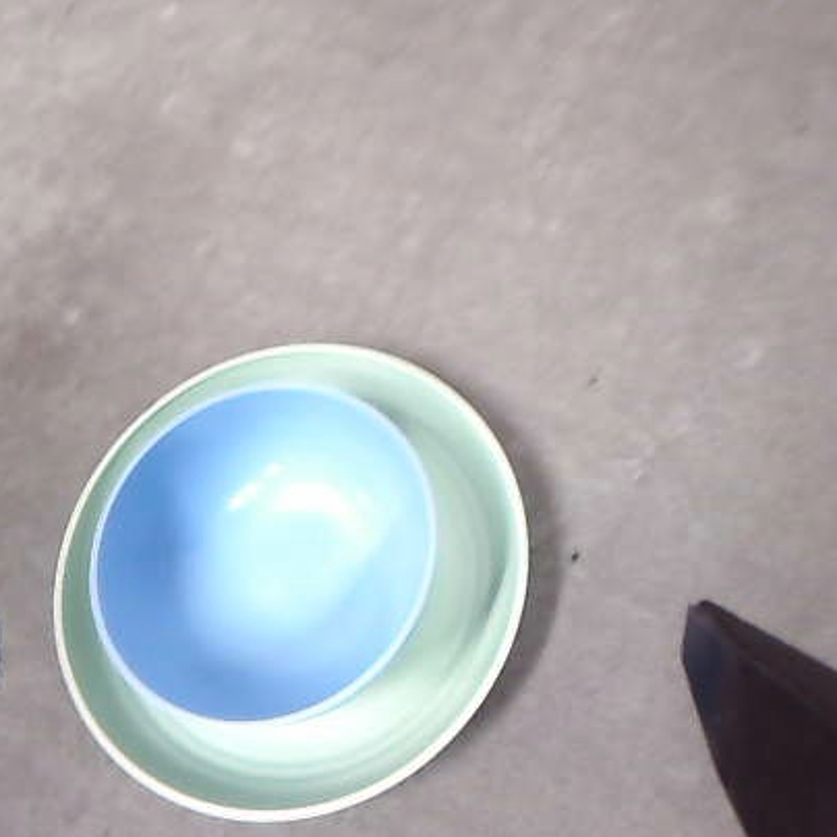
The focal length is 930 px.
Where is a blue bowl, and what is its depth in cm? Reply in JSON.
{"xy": [266, 541], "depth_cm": 41.2}
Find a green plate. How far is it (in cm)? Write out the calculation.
Location: (274, 769)
Edges: (114, 758), (468, 404)
Size in the image = sqrt((468 - 114)^2 + (758 - 404)^2) = 501 px
Physical size ≈ 19.9 cm
Distance from the camera = focal length * physical size / size in the image = 930 * 19.9 / 501 = 36.9 cm
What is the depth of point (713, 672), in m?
0.113
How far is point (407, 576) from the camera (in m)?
0.374
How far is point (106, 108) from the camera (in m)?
0.571
